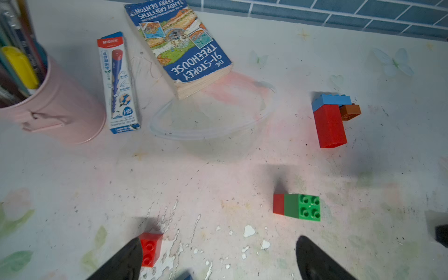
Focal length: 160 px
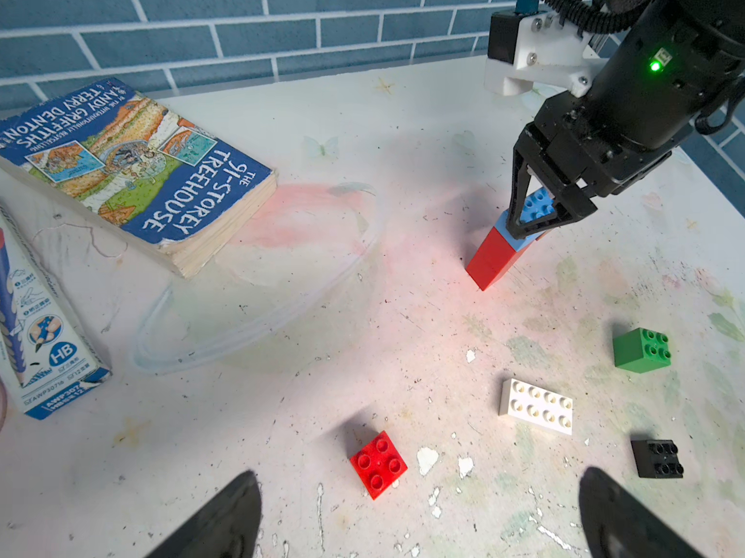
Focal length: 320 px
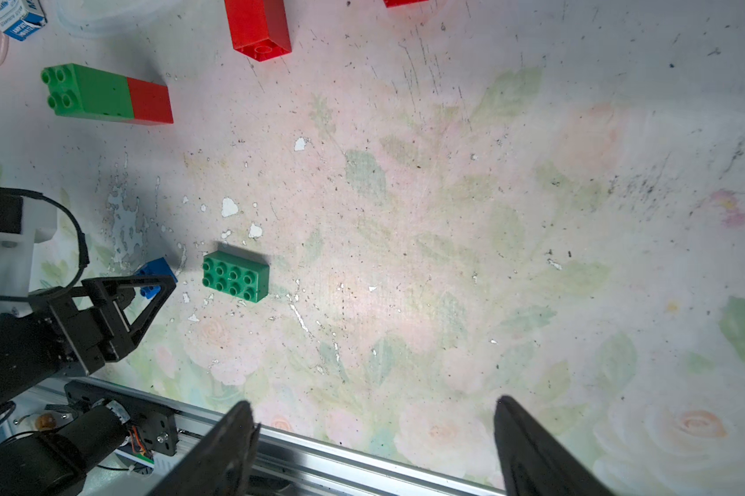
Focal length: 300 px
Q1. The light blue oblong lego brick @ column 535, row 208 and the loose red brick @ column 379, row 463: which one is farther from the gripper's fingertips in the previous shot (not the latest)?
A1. the light blue oblong lego brick

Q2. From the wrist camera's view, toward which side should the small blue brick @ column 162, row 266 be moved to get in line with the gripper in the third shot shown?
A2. right

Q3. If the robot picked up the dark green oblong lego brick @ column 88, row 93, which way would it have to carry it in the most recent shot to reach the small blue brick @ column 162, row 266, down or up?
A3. down

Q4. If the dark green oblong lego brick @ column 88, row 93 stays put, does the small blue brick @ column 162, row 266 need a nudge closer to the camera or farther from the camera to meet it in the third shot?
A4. closer

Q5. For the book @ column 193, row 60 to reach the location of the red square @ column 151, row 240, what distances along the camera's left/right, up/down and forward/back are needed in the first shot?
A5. 4.8 centimetres to the left, then 28.5 centimetres down, then 7.8 centimetres back

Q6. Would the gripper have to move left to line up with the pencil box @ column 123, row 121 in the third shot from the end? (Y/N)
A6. Y

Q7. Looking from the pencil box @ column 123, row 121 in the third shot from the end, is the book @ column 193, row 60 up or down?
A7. up

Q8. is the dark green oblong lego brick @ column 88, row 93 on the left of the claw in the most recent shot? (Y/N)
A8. Y

